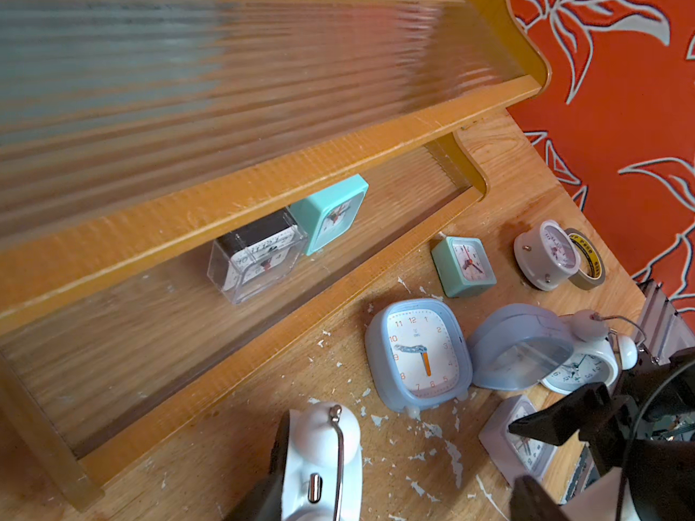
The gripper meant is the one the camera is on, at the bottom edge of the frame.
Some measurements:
the teal clock at (459, 255) separation from fingertips: 34.1 cm
